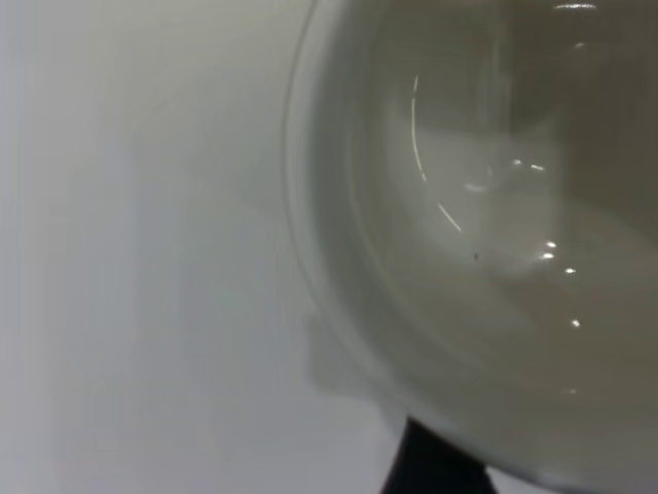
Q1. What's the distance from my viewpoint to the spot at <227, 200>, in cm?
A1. Somewhere near 20 cm.

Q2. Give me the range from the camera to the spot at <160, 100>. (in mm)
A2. Somewhere near 193 mm.

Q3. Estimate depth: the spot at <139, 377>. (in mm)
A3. It's about 223 mm away.

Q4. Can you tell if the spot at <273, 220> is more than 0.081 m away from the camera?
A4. Yes

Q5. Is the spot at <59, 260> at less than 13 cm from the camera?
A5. No

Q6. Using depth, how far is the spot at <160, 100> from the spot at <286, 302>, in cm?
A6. ~7 cm

